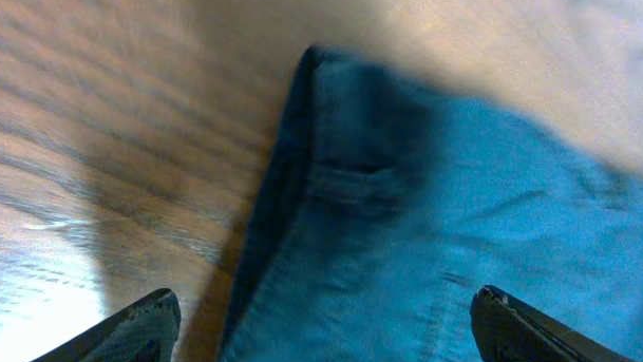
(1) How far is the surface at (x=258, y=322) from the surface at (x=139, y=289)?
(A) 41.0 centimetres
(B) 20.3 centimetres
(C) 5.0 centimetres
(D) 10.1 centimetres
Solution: C
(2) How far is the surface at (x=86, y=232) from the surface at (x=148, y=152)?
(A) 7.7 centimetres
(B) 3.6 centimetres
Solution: B
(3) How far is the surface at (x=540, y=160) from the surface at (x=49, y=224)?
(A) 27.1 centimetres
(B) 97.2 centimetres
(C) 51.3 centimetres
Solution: A
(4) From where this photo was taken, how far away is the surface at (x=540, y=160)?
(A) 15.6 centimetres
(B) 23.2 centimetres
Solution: B
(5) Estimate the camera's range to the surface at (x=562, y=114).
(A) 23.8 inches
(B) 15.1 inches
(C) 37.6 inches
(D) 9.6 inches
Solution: D
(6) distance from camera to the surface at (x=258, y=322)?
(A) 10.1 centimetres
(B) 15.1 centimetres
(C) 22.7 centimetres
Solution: B
